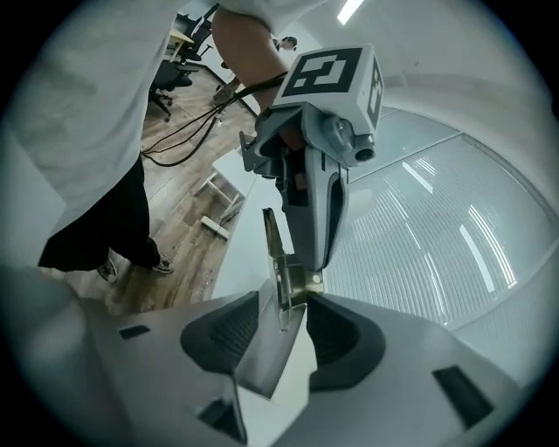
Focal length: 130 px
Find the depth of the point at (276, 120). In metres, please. About 0.10 metres
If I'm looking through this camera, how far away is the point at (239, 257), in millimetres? About 289 millimetres
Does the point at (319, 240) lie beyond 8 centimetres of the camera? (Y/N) Y
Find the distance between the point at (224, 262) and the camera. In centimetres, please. About 25 centimetres
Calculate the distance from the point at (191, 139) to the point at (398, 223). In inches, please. About 66 inches
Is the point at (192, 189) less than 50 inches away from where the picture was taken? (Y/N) Y
